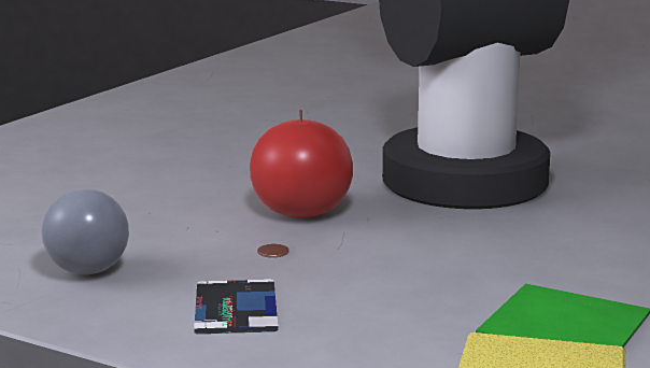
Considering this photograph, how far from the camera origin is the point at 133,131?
1258mm

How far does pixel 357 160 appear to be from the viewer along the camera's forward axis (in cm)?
116.5

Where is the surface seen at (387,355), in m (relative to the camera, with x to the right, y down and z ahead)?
(0.039, 0.106, 0.779)

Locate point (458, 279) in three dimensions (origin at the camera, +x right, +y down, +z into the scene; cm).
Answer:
(9.5, 6.7, 89.5)

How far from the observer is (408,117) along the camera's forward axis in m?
1.308

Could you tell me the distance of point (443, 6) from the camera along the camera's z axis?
0.980 m

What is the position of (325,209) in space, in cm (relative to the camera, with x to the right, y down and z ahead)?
(0.0, 2.0, 99.9)

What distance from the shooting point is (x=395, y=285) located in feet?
2.900

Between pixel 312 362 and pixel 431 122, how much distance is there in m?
0.342

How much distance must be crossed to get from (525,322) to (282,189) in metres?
0.245

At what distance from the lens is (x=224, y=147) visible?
120.5 centimetres

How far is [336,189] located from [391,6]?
17.2 cm

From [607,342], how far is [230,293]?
255mm

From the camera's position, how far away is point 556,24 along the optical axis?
103.3cm

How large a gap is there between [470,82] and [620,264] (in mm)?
203

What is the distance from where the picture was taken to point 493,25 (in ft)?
3.302

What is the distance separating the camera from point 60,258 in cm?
87.9
